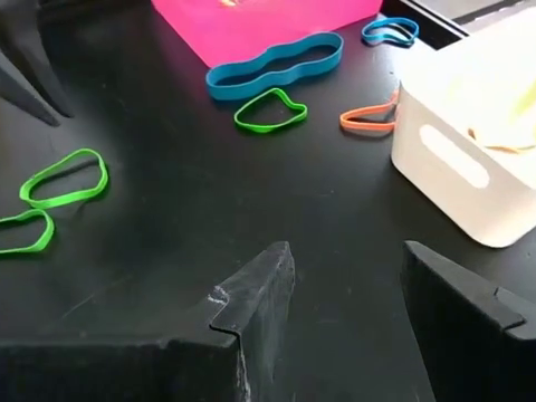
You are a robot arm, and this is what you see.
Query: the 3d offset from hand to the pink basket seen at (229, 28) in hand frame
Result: 3.7 inches left / 3.4 inches up / 10.9 inches forward
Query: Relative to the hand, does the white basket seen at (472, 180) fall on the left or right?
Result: right
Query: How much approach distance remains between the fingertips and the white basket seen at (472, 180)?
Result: 5.2 inches
